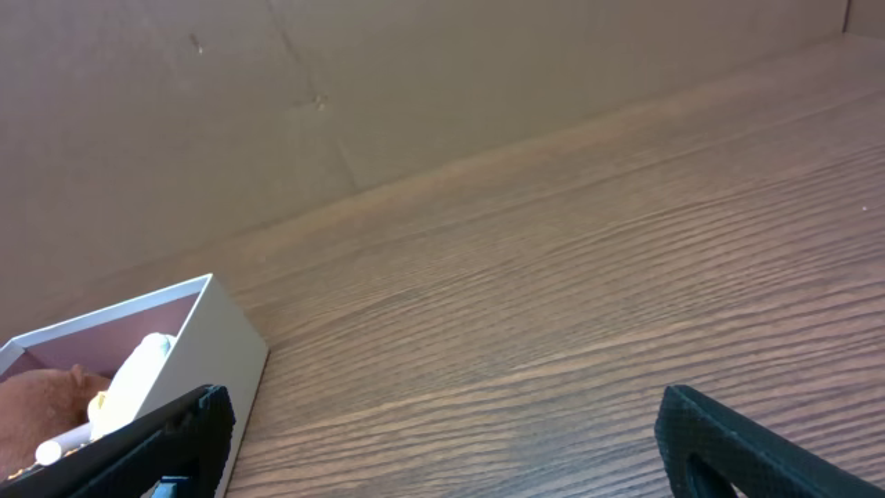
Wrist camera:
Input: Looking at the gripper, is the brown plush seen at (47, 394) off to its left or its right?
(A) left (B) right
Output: (A) left
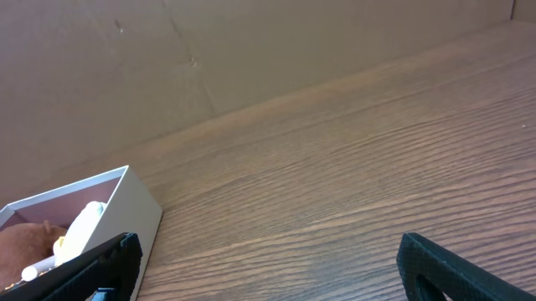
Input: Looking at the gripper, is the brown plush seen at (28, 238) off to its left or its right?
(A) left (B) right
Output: (A) left
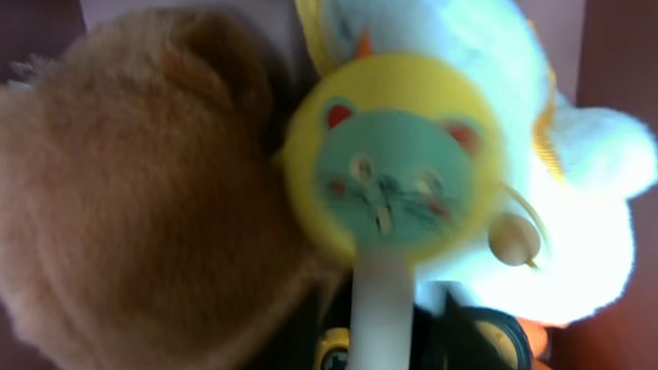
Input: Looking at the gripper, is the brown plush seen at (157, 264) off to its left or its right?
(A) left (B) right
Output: (A) left
